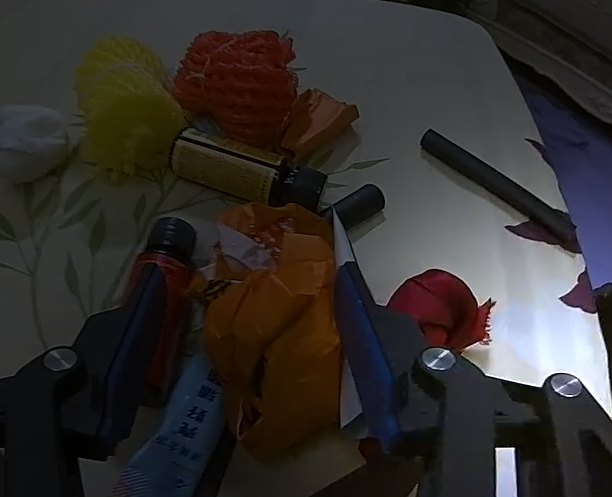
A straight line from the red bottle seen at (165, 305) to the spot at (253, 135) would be 0.112 metres long.
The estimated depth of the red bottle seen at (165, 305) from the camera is 0.114 metres.
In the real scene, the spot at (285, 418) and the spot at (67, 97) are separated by 0.235 metres, point to point.
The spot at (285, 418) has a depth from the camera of 0.123 metres.
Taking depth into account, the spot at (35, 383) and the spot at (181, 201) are 0.142 metres apart.
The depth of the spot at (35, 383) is 0.068 metres.
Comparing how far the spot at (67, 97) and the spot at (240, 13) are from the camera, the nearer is the spot at (67, 97).
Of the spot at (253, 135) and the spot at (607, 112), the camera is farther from the spot at (607, 112).
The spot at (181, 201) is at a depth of 0.201 metres.
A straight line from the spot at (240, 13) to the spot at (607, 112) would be 1.479 metres long.
